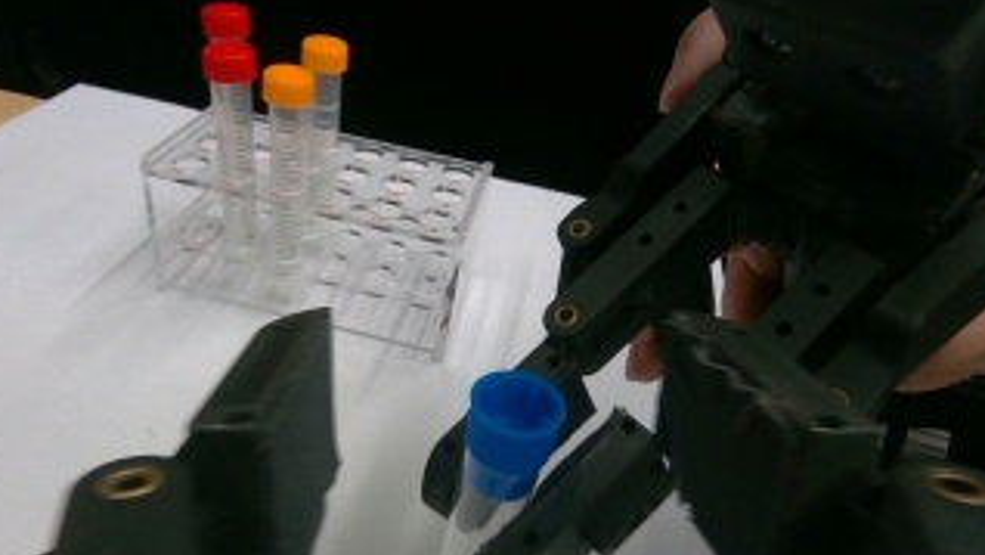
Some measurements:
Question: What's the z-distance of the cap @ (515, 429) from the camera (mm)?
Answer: approx. 113 millimeters

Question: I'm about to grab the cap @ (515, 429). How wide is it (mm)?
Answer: approx. 15 millimeters

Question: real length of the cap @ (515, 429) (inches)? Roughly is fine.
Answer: approx. 1 inch

